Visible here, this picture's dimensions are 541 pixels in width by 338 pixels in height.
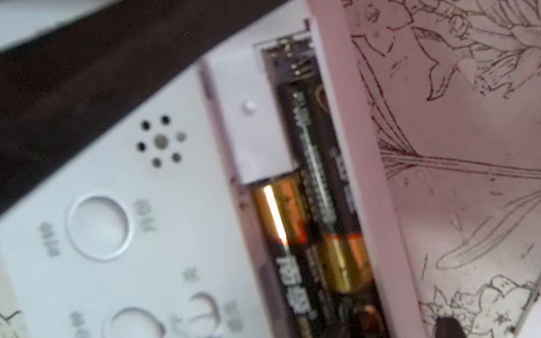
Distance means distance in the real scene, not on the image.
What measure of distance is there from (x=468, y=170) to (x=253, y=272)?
0.07m

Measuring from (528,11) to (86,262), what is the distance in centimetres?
11.8

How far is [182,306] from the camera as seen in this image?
0.11m

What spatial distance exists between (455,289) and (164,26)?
0.11 m

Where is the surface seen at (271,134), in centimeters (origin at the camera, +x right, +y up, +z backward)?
(0.1, 0.7, -9.5)

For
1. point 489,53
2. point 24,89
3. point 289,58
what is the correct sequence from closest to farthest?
point 24,89 < point 289,58 < point 489,53

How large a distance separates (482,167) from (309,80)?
66mm

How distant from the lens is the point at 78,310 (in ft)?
0.37

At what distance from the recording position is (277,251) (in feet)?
0.33

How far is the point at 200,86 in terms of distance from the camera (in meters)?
0.09

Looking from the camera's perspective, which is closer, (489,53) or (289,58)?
(289,58)

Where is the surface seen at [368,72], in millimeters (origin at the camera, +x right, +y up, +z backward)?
(28, 26, -129)

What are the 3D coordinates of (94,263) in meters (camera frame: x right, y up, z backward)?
(-0.033, -0.016, -0.109)

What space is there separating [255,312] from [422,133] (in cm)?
6.3

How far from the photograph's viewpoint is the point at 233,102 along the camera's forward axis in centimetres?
9.5

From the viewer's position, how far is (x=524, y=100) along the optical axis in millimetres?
118

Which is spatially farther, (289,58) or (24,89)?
(289,58)

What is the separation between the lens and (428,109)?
0.13m

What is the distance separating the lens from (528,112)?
119mm

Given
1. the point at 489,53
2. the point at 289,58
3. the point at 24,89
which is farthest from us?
the point at 489,53

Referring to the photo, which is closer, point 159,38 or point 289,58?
point 159,38

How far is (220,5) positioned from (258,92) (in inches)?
1.00

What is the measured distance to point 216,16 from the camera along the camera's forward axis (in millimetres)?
70
